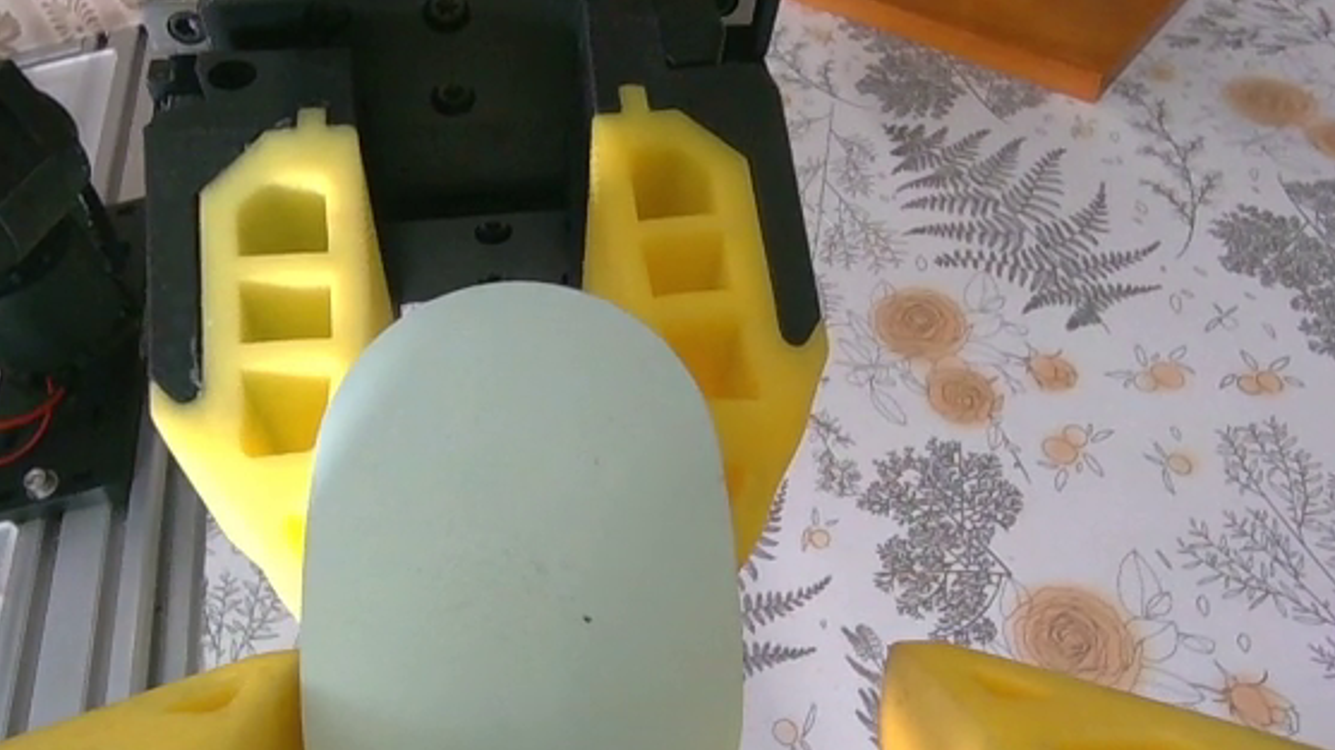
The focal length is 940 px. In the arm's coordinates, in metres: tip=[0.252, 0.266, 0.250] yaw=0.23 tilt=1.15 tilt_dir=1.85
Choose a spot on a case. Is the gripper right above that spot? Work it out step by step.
Case: pixel (518, 602)
Where the gripper would land: (608, 693)
Error right in the picture ≈ -0.007 m
Error up in the picture ≈ 0.002 m
Picture right, in the arm's axes = (cos(yaw), sin(yaw)) = (cos(0.23), sin(0.23)) = (0.974, 0.228)
Picture up, in the arm's axes = (-sin(yaw), cos(yaw)) = (-0.228, 0.974)
Move = error right × picture right + error up × picture up = -0.007 × (0.974, 0.228) + 0.002 × (-0.228, 0.974) = (-0.007, 0.000) m
Goal = tip + move = (0.252, 0.266) + (-0.007, 0.000) = (0.245, 0.266) m
Distance to move = √((-0.007)² + 0.000²) = 0.007 m
Lined up (within 0.02 m)? 0.007 < 0.02, so yes
